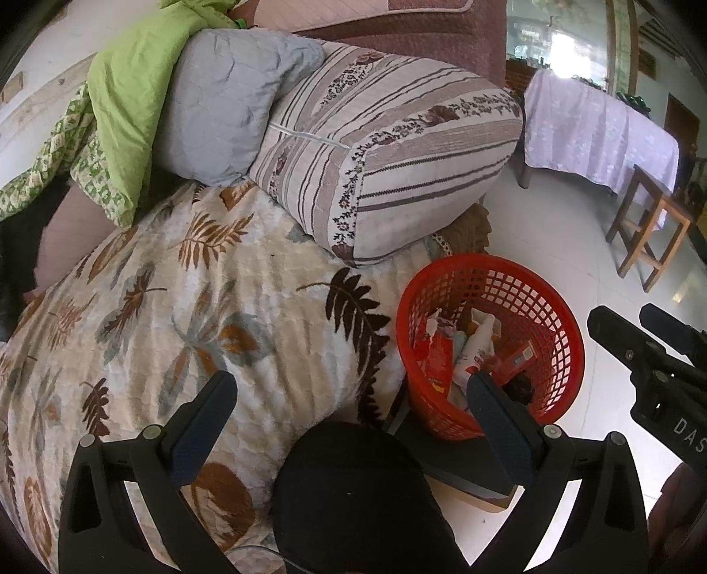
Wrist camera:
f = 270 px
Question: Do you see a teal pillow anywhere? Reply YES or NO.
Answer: NO

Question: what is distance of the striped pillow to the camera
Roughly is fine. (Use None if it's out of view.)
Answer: The striped pillow appears at a camera distance of 23 cm.

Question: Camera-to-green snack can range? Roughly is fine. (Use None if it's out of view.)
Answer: None

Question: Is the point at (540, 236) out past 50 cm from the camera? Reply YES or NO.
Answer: YES

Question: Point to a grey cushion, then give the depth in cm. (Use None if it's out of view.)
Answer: (220, 110), 40 cm

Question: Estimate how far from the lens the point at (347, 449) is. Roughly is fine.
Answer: In this image, the depth of the point at (347, 449) is roughly 22 cm.

